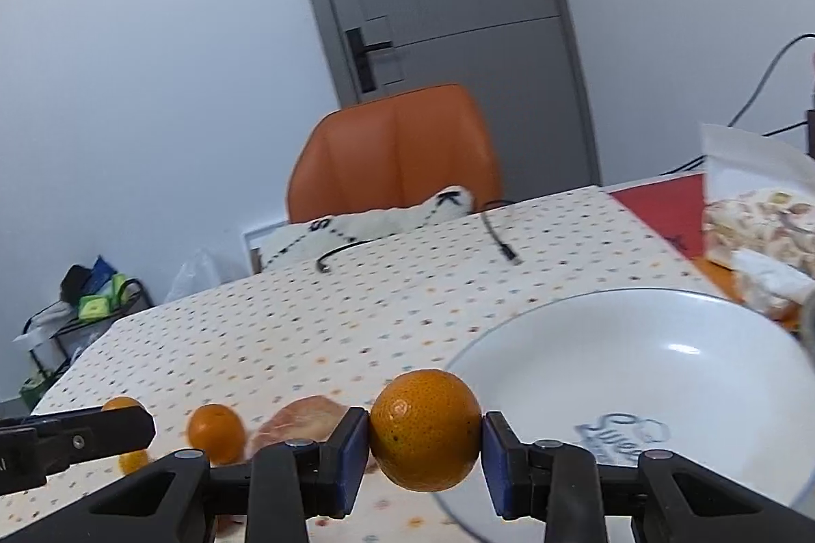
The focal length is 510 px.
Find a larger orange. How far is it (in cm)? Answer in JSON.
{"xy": [426, 416], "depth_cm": 12.6}
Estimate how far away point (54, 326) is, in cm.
171.1
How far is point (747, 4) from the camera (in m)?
0.717
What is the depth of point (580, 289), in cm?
40.7
